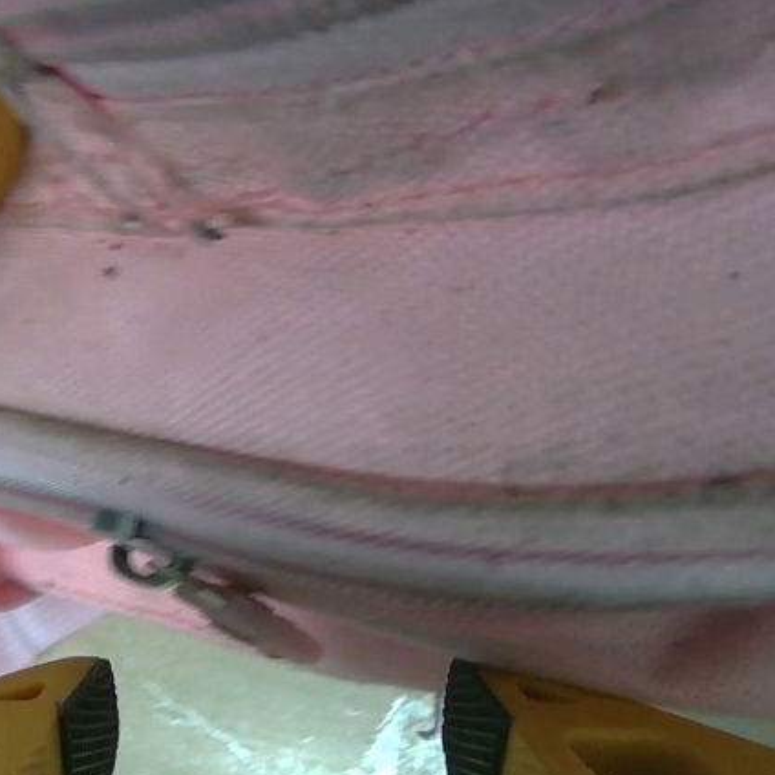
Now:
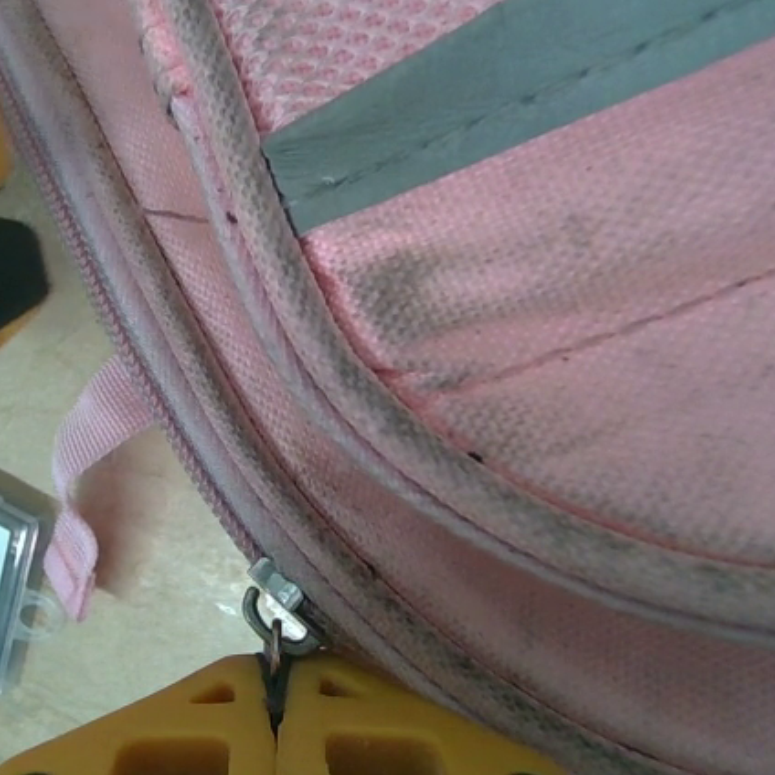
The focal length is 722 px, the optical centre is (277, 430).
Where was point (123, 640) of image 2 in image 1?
hidden
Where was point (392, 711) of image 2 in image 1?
on the gripper
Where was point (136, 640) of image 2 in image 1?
hidden
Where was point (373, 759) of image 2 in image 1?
on the gripper
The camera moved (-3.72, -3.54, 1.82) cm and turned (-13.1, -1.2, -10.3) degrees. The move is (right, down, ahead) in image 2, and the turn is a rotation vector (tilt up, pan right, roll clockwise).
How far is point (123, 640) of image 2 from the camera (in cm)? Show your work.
Match in image 1: hidden, so can't triangulate
Depth: about 19.2 cm
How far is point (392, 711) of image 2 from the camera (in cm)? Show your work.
Match in image 1: it moves with the camera, so can't triangulate
Depth: about 7.5 cm
